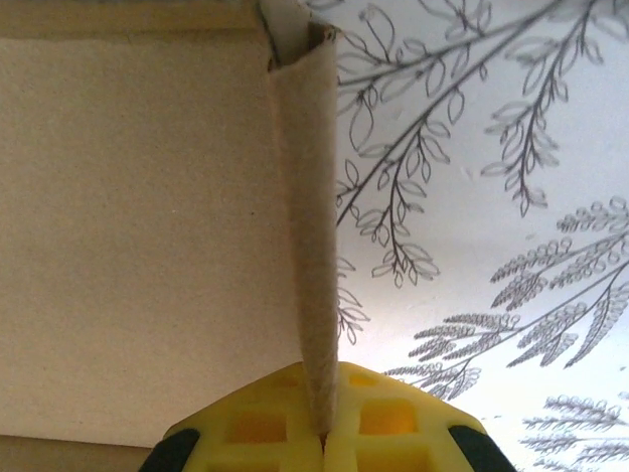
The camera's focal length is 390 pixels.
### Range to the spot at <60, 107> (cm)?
8.2 cm.

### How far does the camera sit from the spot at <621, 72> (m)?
0.065 m.

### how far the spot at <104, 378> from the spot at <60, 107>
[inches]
3.6 in.

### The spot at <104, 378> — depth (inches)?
5.2 in.

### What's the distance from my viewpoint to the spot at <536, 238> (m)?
0.083 m.

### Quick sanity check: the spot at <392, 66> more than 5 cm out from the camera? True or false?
True.

